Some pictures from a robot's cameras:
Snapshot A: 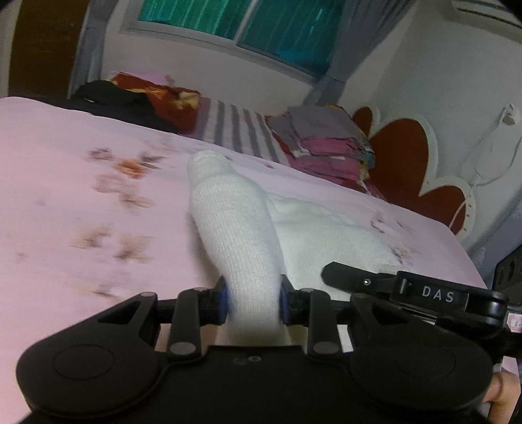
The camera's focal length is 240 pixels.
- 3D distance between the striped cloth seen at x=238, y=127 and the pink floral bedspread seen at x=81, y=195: 1.25 m
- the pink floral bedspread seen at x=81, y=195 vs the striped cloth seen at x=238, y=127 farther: the striped cloth
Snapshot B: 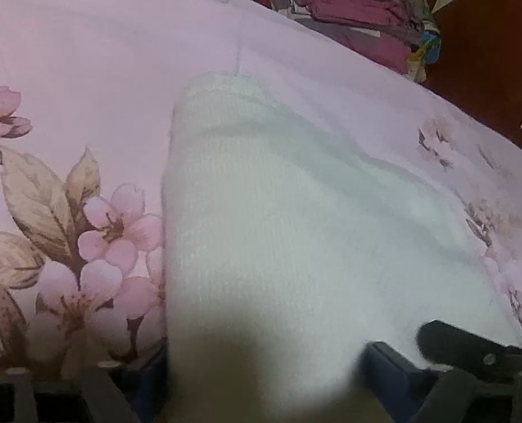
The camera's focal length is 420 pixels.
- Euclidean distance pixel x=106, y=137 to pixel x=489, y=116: 1.28 m
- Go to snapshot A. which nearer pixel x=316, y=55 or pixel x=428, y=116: pixel x=428, y=116
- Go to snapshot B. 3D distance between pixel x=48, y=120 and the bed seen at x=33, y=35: 0.07 m
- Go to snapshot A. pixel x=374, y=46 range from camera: 1.40 m
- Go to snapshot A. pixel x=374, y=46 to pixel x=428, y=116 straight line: 0.78 m
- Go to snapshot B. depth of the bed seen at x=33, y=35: 0.20 m
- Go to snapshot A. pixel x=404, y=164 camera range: 1.29 m
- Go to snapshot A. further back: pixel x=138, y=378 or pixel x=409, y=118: pixel x=409, y=118
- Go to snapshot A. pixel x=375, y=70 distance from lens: 1.60 m
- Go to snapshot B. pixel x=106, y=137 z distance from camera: 0.19 m
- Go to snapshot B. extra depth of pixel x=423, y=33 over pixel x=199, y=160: 1.03 m
